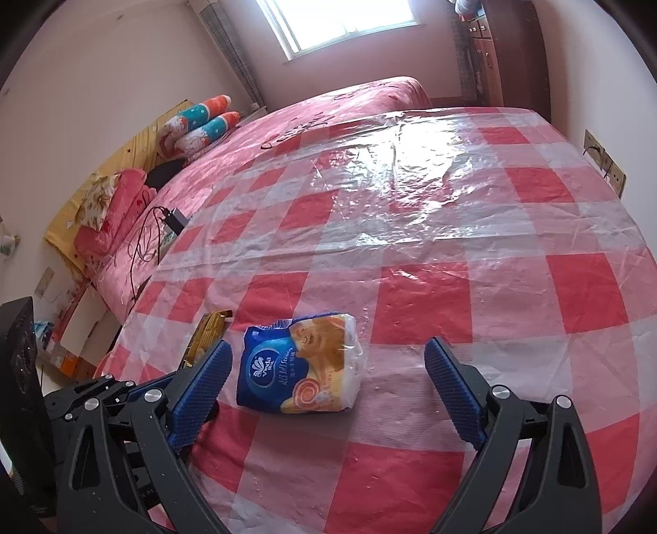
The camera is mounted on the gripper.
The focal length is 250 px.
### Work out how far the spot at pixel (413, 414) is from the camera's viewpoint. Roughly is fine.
around 10 cm

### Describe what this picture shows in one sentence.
A robot gripper with blue pads is open over a table with a red and white checked plastic cover, on which sit a blue and white soft pack and a gold wrapper, with a pink-covered bed and a window behind.

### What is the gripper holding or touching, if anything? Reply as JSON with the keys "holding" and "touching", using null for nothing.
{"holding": null, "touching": null}

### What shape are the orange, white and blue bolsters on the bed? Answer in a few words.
Long and cylindrical

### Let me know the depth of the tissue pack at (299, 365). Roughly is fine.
around 13 cm

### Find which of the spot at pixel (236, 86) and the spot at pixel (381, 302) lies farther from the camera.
the spot at pixel (236, 86)

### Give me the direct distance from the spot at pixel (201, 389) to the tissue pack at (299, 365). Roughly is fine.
around 6 cm

